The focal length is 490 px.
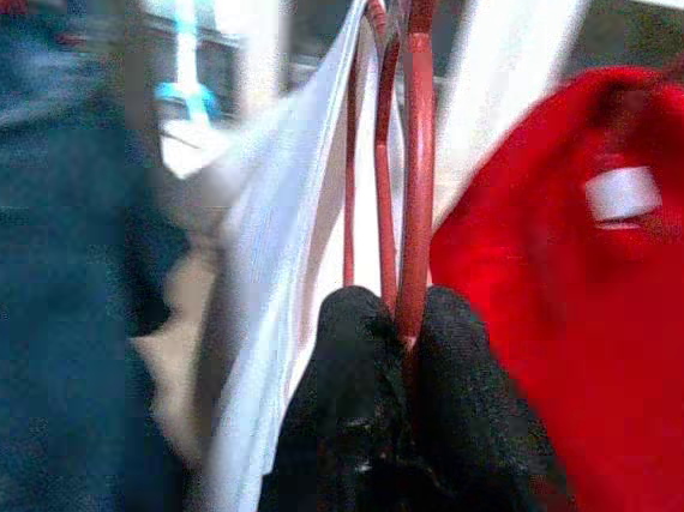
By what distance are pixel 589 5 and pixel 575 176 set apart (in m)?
0.463

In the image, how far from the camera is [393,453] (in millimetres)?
60

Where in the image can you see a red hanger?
(419, 157)

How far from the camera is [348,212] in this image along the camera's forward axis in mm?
169

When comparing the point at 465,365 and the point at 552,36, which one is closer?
the point at 465,365

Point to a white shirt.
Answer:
[283,288]

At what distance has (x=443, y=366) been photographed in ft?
0.230

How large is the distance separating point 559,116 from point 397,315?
0.581ft

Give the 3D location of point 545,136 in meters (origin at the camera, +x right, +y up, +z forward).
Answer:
(0.095, 0.056, 0.220)

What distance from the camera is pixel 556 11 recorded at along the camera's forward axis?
1.869ft

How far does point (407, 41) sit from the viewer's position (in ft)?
0.292

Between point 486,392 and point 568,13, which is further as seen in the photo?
point 568,13

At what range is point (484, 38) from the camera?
607 mm

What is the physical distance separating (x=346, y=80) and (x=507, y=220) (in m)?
0.126

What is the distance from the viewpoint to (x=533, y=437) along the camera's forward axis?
6.0cm

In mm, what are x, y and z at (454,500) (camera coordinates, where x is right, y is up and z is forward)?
(14, -30, 59)

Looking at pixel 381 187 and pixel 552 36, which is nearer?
pixel 381 187

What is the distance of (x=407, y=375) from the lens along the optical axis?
77 millimetres
